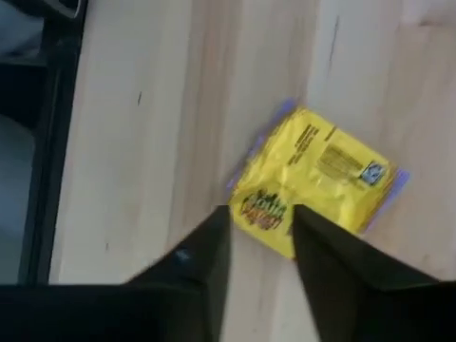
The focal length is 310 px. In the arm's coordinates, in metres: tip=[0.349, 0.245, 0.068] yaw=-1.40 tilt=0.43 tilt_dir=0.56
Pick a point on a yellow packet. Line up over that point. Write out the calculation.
Yellow packet: at (317, 185)
Spot straight below the gripper: (278, 207)
Gap right in the image: about 0.021 m
Gap up in the image: about 0.012 m
Image right, in the arm's axes = (cos(yaw), sin(yaw)) = (cos(-1.40), sin(-1.40)) = (0.170, -0.985)
Image up, in the arm's axes = (-sin(yaw), cos(yaw)) = (0.985, 0.170)
Move = gap right * image right + gap up * image up = 0.021 * (0.170, -0.985) + 0.012 * (0.985, 0.170) = (0.015, -0.019) m
New position = tip + move = (0.349, 0.245) + (0.015, -0.019) = (0.364, 0.226) m
Distance to move = sqrt(0.015^2 + (-0.019)^2) = 0.024 m
Lined up before the move (within 0.02 m)? 0.024 >= 0.02, so no
